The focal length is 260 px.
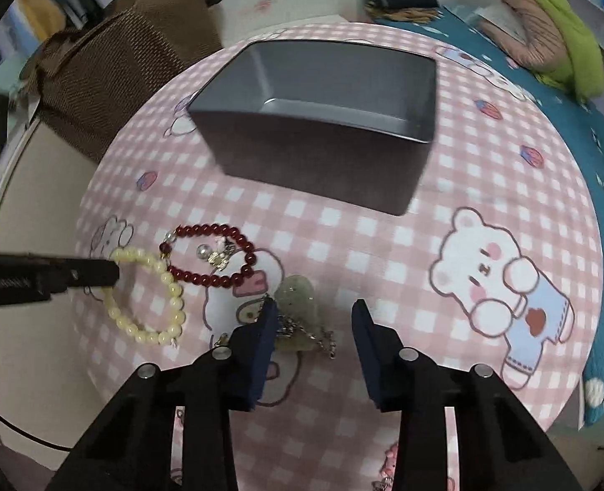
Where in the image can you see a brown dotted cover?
(119, 58)

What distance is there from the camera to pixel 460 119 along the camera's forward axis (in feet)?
0.588

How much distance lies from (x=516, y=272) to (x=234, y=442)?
214 mm

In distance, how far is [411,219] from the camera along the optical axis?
15.4cm

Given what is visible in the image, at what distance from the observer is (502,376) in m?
0.106

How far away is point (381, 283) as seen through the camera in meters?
0.143

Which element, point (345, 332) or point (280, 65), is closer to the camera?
point (345, 332)

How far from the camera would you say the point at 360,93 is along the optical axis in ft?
0.578

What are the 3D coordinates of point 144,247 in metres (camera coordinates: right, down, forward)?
(-0.127, 0.002, 0.178)

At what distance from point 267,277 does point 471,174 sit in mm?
167

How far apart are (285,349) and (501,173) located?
0.206 m

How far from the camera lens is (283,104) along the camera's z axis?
209 mm

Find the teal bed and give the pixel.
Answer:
[575,125]

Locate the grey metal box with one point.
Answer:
(326, 108)

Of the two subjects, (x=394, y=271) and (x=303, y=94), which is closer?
(x=394, y=271)

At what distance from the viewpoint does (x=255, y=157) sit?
0.504 ft

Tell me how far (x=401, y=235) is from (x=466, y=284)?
0.053 m

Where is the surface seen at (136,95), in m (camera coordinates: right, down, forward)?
(-0.451, -0.397, 0.492)

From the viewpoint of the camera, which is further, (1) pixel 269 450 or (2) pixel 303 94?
(2) pixel 303 94

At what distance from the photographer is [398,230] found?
0.501 ft

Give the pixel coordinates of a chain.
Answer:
(287, 326)
